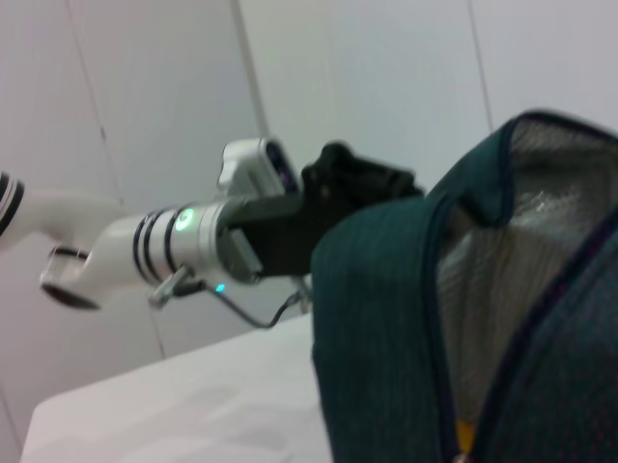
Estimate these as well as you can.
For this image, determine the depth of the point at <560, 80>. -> ~0.56 m
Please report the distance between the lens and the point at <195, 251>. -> ~0.35 m
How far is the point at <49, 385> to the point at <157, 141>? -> ~0.58 m
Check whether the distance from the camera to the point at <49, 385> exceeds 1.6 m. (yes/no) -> no
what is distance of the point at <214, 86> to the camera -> ~1.29 m
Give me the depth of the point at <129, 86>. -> ~1.25 m
